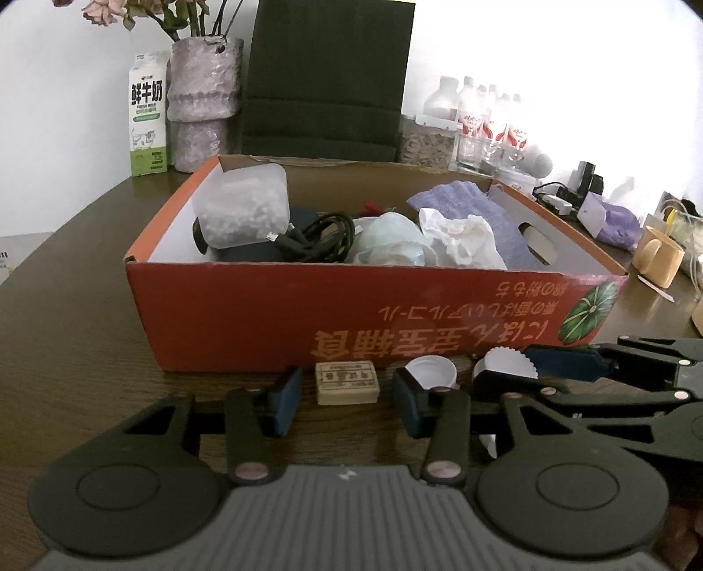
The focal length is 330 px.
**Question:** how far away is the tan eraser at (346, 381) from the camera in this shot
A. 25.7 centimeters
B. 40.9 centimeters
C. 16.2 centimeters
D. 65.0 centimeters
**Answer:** C.

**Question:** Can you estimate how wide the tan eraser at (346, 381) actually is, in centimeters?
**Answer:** 3.2 centimeters

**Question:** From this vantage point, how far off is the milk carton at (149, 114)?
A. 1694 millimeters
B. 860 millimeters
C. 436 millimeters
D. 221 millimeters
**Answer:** C.

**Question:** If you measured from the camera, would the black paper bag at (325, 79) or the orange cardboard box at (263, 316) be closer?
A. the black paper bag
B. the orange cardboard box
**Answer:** B.

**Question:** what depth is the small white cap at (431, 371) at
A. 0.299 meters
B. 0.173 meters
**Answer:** B.

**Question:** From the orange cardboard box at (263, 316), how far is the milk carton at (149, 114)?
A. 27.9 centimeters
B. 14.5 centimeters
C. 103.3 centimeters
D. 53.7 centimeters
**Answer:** D.

